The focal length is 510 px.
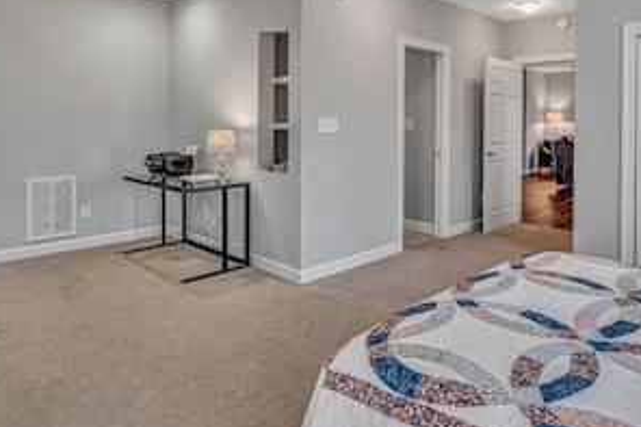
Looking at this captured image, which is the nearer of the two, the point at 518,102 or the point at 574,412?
the point at 574,412

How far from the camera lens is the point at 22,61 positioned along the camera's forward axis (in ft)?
14.7

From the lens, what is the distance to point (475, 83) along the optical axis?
542 cm

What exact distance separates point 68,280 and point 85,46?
7.07ft

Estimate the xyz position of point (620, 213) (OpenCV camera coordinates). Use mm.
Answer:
(2346, -30, 3897)

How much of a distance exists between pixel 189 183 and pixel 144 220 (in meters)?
1.43

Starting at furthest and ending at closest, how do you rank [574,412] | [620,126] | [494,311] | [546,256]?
[620,126]
[546,256]
[494,311]
[574,412]

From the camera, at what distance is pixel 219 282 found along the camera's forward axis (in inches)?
162

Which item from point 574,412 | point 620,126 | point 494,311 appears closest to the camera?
point 574,412

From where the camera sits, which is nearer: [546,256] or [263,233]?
[546,256]

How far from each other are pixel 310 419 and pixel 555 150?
26.8 ft

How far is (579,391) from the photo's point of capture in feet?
4.14

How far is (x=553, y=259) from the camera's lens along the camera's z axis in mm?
2300

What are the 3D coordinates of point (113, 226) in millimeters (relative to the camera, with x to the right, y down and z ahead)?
(-2001, 57, 5283)

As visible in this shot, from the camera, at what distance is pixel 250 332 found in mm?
3223

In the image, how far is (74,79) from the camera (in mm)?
4761

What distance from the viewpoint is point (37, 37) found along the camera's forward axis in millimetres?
4502

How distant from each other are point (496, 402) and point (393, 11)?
12.6 feet

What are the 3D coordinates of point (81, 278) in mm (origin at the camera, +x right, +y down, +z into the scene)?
(-1816, 436, 4230)

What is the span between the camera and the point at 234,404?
98.3 inches

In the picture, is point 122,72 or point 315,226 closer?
point 315,226

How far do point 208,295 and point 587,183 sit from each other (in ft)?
10.0

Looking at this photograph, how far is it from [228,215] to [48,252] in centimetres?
165
